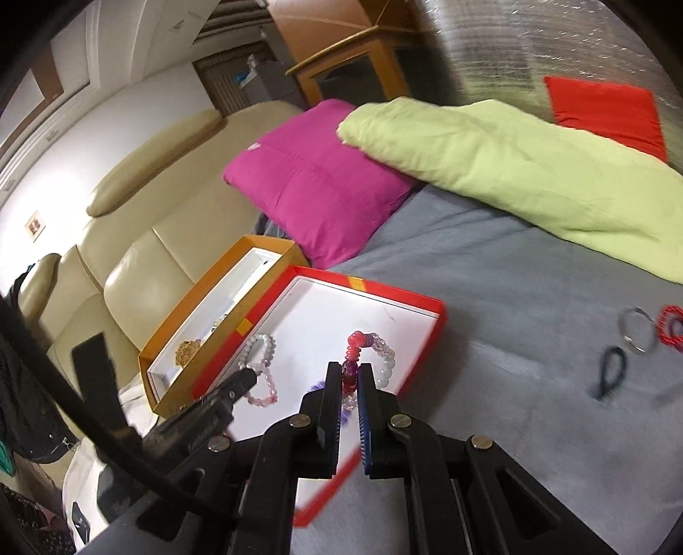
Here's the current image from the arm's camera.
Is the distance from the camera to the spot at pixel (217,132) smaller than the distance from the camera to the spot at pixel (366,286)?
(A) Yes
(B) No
B
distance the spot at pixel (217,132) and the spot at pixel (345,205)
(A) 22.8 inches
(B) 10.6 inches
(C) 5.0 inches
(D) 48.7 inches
A
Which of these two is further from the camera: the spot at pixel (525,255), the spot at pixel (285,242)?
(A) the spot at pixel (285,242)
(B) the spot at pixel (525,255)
A
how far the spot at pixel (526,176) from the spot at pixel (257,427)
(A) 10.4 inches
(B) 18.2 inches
B
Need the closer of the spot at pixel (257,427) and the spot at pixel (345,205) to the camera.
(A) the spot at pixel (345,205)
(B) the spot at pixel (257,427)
B
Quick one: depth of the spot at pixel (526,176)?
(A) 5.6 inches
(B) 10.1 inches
B
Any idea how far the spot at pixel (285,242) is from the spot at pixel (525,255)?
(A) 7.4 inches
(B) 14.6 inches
B
